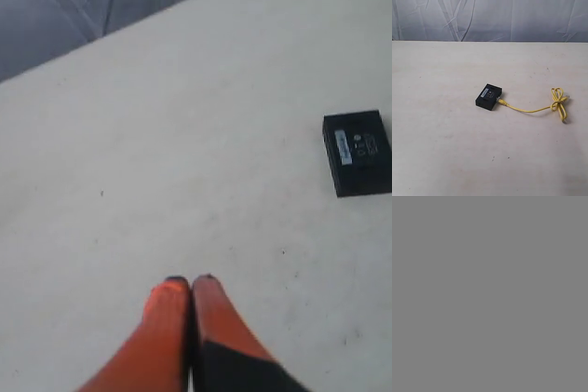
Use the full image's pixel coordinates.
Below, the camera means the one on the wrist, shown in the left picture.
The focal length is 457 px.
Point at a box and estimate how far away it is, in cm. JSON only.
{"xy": [360, 152], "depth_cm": 43.3}
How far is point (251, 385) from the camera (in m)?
0.070
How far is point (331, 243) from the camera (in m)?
0.412
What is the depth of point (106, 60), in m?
0.602
